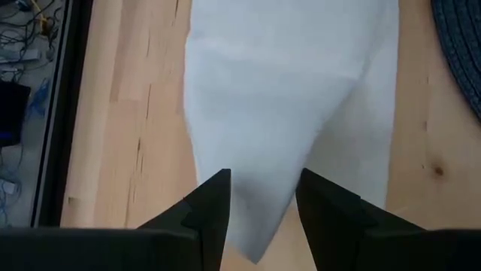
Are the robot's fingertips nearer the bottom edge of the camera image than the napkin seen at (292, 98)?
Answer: yes
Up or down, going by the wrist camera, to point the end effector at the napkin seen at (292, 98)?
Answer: up
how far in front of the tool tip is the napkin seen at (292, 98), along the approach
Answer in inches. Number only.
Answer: 2.3
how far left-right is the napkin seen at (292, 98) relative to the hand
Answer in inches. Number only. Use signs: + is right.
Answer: 0.8
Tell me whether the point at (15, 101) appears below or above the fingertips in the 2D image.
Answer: above
